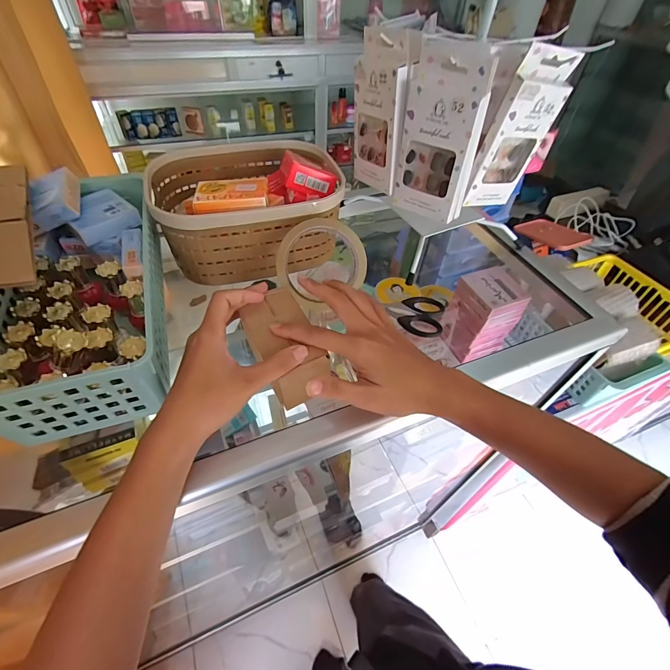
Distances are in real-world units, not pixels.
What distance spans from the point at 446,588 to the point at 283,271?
1.195 m

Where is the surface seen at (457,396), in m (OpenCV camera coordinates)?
(0.101, 0.051, 0.295)

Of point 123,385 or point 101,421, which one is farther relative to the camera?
point 101,421

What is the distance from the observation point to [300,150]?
1.516 ft

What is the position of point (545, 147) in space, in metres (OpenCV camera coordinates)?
(0.348, -0.311, 0.588)

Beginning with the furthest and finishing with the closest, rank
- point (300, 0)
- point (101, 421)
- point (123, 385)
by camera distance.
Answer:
point (300, 0) > point (101, 421) > point (123, 385)

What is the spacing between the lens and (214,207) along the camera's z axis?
0.366m

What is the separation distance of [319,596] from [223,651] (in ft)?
0.964

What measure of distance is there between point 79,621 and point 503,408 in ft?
1.066

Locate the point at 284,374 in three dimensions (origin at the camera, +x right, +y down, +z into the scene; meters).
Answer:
(-0.042, 0.032, 0.293)

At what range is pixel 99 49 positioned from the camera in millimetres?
1281

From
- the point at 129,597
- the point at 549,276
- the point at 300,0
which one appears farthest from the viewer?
the point at 300,0

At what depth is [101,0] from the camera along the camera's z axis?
4.251 feet

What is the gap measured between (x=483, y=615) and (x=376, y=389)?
1.151 meters

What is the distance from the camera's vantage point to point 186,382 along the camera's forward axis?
270mm

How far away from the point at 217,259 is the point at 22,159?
0.748m

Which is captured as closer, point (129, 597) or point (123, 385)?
point (129, 597)

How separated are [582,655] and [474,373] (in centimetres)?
82.6

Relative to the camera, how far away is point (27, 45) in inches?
35.08

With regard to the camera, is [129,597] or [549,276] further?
[549,276]

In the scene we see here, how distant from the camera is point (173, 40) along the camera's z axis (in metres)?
1.363

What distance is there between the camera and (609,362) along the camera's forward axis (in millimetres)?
557

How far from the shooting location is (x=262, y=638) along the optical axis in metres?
1.014
